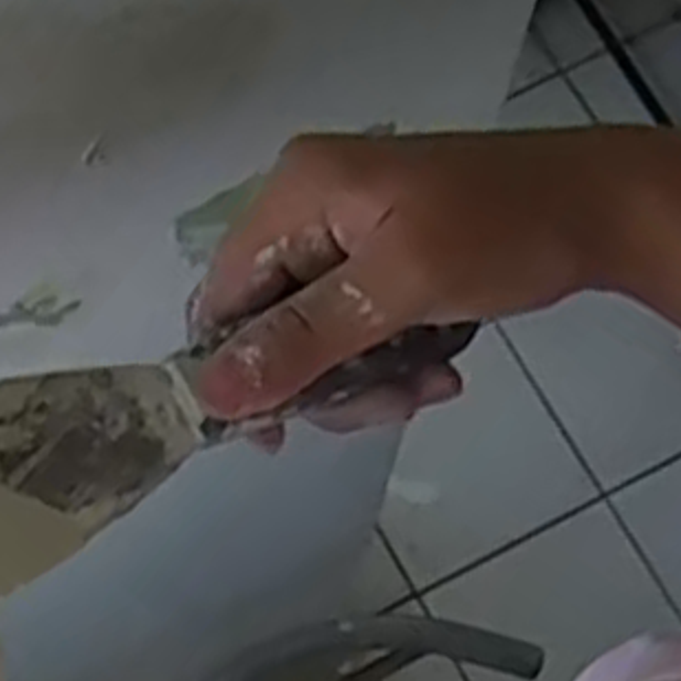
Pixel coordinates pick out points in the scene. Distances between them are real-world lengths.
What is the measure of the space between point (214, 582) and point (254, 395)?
98.0 cm

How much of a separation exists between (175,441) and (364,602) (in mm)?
1620

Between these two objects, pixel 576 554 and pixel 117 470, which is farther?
pixel 576 554

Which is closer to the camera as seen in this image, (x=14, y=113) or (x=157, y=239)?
(x=14, y=113)

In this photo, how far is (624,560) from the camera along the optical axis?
2.056 m

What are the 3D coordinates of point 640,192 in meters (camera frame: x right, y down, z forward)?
(0.076, -0.037, 0.376)

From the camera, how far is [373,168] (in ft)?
1.221

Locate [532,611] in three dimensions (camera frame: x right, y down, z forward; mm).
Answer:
(281, 397, 2084)

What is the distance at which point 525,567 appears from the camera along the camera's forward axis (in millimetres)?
2064

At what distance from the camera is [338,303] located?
35.2cm

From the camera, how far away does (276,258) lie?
0.370m

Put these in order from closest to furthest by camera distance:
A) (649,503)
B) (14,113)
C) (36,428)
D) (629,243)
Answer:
(36,428) → (629,243) → (14,113) → (649,503)

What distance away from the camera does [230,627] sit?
1.331 metres

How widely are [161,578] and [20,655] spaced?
0.160 metres

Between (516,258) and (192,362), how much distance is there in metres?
0.086

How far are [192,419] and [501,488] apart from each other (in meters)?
1.682

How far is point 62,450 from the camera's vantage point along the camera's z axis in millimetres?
344

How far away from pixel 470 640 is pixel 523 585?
2.761ft

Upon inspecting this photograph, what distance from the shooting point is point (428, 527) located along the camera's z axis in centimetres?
202.6

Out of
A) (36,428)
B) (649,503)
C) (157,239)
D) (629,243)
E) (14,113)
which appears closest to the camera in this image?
(36,428)

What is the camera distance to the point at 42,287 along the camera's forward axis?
0.562 meters

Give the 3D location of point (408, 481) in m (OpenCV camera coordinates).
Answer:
(0.096, 0.198, 1.997)

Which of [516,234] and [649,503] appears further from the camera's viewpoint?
[649,503]
